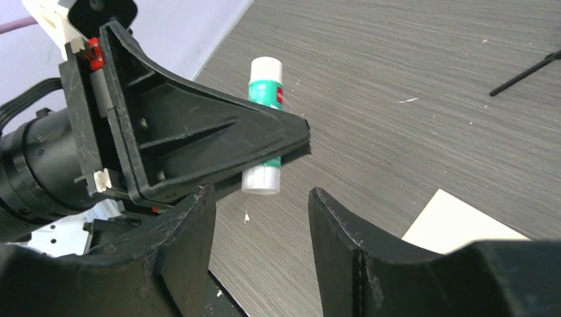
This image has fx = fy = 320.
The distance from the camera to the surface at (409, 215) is 389 millimeters.
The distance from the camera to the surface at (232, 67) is 636 millimeters.
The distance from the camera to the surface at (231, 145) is 149 millimeters.
